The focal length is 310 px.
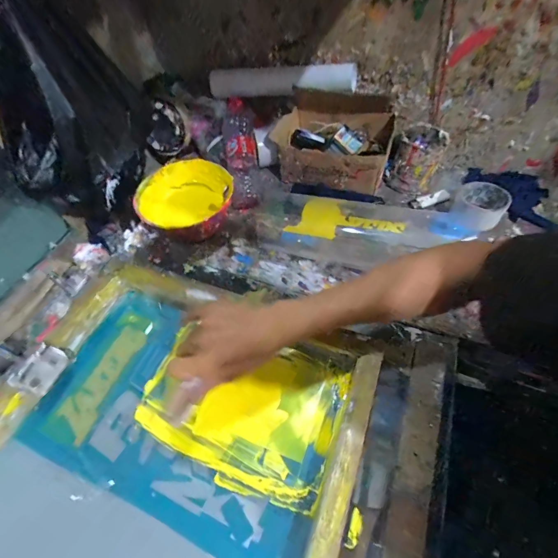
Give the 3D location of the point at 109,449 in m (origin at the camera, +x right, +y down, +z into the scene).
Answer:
(-0.218, 0.219, 0.402)

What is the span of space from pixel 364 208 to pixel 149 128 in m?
0.53

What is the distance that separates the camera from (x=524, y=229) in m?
0.55

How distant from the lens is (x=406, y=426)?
40.9cm

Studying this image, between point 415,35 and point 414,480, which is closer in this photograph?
point 414,480

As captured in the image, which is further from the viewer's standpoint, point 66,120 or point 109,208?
point 109,208

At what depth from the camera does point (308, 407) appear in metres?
0.41

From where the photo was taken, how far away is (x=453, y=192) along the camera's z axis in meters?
0.61

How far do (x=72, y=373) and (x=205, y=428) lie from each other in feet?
0.73

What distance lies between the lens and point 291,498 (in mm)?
361

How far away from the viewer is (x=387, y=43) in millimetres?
553

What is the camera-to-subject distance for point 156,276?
50.6cm

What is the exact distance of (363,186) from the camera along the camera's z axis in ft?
2.01

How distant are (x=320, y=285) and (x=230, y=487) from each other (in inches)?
12.20

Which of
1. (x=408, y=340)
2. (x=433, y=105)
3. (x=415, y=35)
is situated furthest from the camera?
(x=433, y=105)

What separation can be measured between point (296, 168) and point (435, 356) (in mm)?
421

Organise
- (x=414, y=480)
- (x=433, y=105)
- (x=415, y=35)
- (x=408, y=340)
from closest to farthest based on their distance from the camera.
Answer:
(x=414, y=480) < (x=408, y=340) < (x=415, y=35) < (x=433, y=105)

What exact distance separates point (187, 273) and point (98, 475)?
314 millimetres

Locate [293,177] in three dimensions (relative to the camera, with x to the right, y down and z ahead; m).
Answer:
(0.030, -0.206, 0.637)

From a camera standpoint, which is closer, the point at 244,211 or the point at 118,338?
the point at 118,338

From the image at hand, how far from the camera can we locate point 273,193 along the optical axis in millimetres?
588

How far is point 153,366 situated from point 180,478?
0.15m

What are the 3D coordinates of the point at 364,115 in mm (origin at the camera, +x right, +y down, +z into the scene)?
(172, -329, 629)
